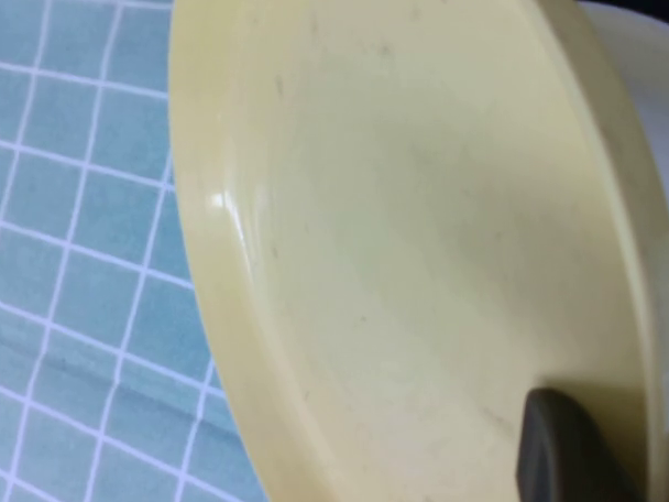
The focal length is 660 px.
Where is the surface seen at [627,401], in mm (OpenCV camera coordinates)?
(46, 24, 105)

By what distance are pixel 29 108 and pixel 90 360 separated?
0.13 meters

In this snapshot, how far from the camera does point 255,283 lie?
8.78 inches

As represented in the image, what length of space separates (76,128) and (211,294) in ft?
0.45

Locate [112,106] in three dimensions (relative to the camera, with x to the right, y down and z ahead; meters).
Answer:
(-0.101, -0.066, 0.305)

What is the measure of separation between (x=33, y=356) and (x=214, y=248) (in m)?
0.15

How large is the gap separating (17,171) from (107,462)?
14.8 centimetres

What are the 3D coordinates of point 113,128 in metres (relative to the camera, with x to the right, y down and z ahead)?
(-0.101, -0.056, 0.304)

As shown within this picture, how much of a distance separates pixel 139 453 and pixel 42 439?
57mm

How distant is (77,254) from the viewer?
1.021 ft

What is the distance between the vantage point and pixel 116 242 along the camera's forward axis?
302mm

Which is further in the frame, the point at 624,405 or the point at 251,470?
the point at 251,470

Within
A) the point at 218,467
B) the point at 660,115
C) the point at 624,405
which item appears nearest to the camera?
the point at 624,405

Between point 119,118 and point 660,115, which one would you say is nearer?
point 660,115

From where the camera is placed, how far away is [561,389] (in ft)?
0.39

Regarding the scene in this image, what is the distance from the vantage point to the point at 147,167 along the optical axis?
0.30m

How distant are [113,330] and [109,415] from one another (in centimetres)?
3.8

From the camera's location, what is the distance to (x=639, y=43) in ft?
0.68

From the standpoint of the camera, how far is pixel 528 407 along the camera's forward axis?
0.11m

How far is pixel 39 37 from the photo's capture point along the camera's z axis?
12.79 inches

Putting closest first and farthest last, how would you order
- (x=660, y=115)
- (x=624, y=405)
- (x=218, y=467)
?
(x=624, y=405) → (x=660, y=115) → (x=218, y=467)

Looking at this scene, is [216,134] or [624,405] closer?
[624,405]

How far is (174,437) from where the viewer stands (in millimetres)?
287
